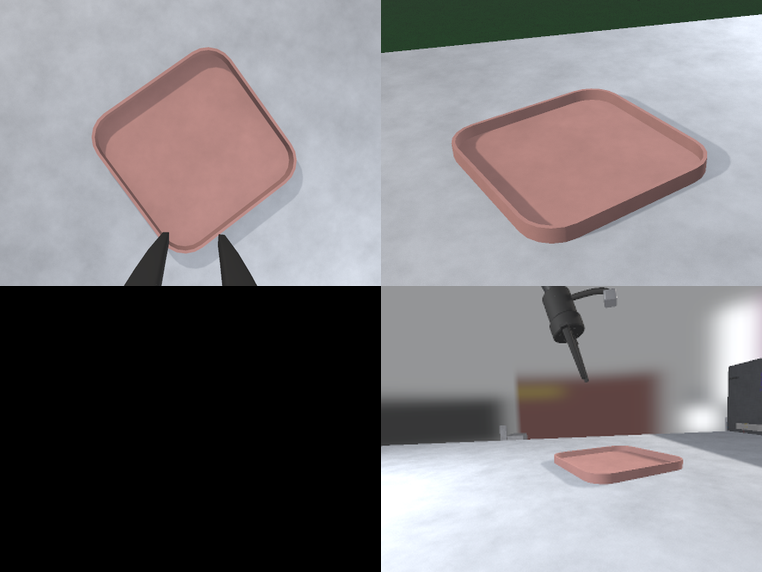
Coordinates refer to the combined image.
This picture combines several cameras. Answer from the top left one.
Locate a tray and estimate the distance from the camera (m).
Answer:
(194, 149), 0.357 m

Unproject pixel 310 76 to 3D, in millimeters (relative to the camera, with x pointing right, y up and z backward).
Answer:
(181, 99, -376)

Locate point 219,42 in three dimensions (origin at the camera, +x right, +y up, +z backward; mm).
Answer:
(42, 147, -366)

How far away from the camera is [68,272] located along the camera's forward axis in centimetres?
34.3

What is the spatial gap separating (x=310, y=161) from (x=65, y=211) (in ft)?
1.174

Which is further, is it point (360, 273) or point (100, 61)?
point (360, 273)

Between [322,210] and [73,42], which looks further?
[322,210]

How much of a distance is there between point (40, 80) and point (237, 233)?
349 mm

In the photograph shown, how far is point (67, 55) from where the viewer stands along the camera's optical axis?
34.9cm

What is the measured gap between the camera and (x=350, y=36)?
0.383m

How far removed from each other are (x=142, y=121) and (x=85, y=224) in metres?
0.162

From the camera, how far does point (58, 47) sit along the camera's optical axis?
348mm

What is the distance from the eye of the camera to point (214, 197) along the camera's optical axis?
35.8 centimetres

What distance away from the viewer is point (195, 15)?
1.196 ft

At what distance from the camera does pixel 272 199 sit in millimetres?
368

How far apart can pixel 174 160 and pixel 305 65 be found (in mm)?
241

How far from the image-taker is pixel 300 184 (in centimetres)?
37.2
